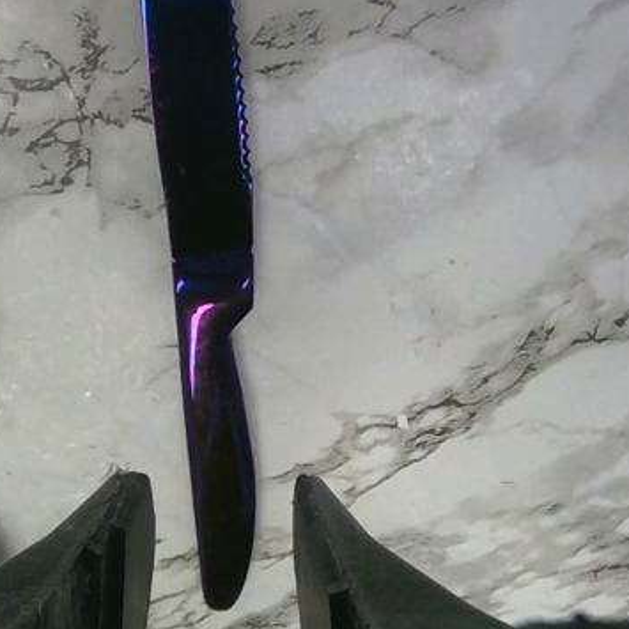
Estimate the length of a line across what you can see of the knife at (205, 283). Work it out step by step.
True size ~ 1.9 cm
Endpoints: (173, 287), (253, 279)
Apparent size = sqrt((253 - 173)**2 + (287 - 279)**2) = 80 px
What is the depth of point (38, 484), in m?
0.214
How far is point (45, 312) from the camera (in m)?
0.186
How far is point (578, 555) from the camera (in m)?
0.236
